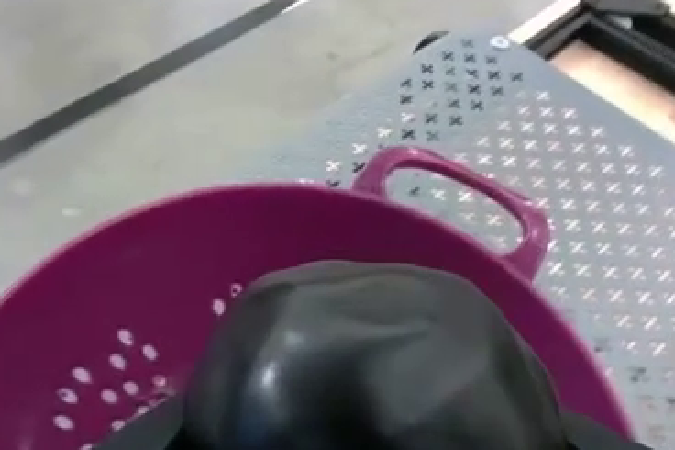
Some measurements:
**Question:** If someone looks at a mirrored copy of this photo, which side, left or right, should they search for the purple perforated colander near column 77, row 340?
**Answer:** Right

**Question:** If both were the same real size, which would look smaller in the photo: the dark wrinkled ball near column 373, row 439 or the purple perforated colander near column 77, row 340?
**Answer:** The purple perforated colander

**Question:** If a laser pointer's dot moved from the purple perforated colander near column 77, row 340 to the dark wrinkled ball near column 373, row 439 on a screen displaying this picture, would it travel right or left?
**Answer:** Right

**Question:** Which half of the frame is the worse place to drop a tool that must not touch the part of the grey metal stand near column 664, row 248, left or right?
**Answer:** Right

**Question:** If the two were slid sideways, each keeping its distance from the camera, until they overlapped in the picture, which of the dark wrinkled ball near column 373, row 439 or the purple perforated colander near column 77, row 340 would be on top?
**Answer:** The dark wrinkled ball

